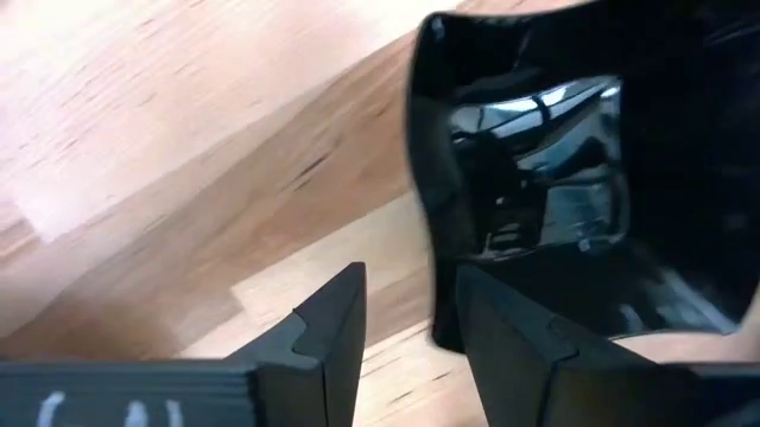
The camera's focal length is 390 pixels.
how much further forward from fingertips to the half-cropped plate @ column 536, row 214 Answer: Roughly 26 mm.
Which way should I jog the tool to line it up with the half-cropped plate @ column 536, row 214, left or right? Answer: I'd say right.
